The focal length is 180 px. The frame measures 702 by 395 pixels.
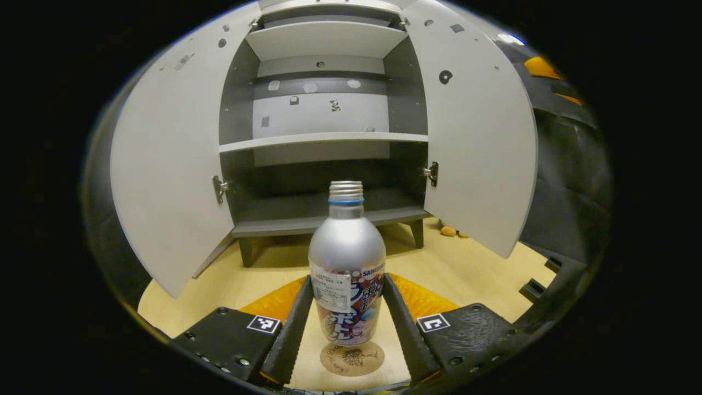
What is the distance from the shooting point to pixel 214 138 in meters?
0.236

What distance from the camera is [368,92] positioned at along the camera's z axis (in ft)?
1.697

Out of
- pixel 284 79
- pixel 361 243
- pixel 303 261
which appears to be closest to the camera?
pixel 361 243

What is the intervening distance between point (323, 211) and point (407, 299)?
310mm

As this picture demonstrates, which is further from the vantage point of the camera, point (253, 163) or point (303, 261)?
point (253, 163)

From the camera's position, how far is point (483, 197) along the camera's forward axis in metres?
0.216

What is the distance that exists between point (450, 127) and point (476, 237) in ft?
0.746

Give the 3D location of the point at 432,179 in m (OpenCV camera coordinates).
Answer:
(0.168, -0.050, 0.328)

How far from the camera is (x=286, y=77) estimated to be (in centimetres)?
43.5

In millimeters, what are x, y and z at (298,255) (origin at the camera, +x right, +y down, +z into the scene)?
(-133, 158, 413)

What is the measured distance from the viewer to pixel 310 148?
1.697 ft

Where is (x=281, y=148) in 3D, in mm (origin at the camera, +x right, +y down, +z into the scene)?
(-216, -185, 500)

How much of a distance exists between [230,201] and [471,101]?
506mm

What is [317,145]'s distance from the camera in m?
0.518

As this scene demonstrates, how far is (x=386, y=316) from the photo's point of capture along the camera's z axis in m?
0.225

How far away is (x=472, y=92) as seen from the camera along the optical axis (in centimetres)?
18.1

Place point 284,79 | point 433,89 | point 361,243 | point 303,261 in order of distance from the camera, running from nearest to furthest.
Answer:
point 361,243 → point 433,89 → point 303,261 → point 284,79

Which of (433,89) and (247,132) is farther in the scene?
(247,132)

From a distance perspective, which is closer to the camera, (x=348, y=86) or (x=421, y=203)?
(x=421, y=203)

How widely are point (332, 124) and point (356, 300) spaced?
0.577 metres

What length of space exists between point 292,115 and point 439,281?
67.2 cm

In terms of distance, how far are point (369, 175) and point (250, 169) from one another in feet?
1.252

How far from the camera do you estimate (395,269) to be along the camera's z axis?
352 millimetres
